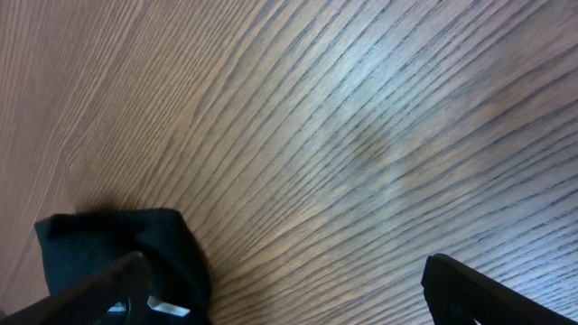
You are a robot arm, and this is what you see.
end effector lateral offset to the black fabric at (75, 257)	Left: 202 mm
forward end effector travel left to the black fabric	140 mm
